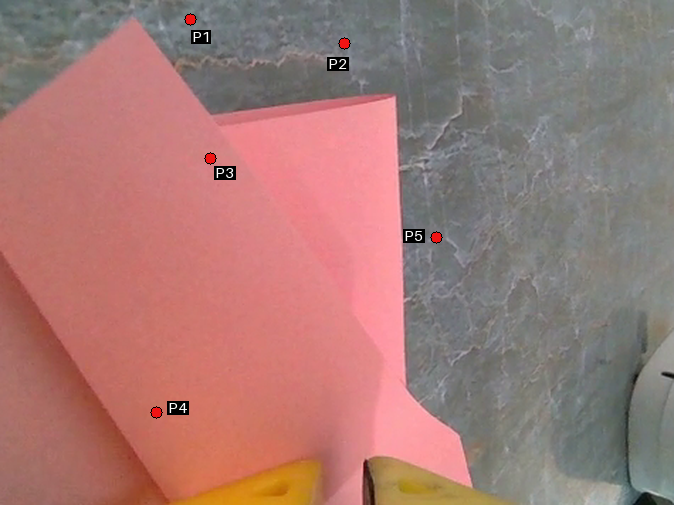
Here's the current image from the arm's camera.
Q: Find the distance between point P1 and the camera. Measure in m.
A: It's roughly 0.079 m from the lens.
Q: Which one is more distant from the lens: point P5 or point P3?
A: It would be point P5.
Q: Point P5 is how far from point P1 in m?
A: Roughly 0.074 m in a straight line.
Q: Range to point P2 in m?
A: It's 0.103 m away.
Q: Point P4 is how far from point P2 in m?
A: Somewhere around 0.071 m.
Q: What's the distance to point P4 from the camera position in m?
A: Depth: 0.071 m.
